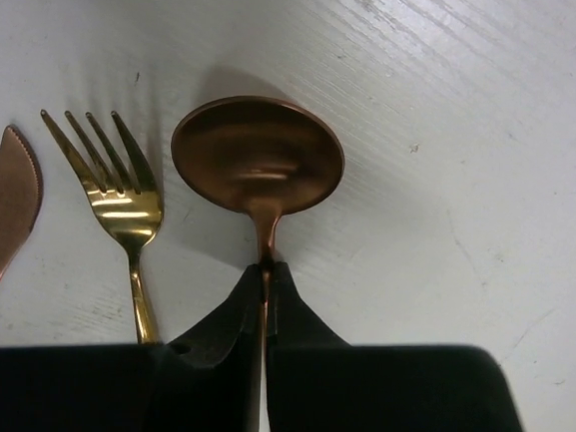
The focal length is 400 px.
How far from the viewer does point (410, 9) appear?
0.11m

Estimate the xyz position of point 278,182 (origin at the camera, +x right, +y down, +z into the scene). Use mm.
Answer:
(-3, -11, 128)

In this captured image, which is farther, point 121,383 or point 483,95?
point 483,95

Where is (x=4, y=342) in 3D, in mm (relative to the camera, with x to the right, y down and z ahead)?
(-123, 55, 167)

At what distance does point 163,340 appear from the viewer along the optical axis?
0.17 m

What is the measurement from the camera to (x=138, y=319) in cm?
15.9

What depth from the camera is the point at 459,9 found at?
109 millimetres

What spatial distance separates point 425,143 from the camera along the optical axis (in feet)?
0.42

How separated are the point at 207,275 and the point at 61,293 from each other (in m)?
0.06

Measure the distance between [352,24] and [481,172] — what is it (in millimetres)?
66

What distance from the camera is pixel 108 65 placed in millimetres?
112

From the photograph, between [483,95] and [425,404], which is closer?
[425,404]

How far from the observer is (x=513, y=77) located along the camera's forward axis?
4.67 inches

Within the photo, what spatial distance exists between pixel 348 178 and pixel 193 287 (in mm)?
74

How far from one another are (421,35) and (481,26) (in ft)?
0.06

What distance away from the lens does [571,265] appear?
156 millimetres

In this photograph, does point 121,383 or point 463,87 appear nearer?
point 121,383

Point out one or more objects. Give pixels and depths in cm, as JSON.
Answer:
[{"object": "copper spoon", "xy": [259, 154], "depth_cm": 12.3}, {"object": "knife", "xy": [7, 204], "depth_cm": 13.2}, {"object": "gold fork", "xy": [113, 184], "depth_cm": 12.8}]
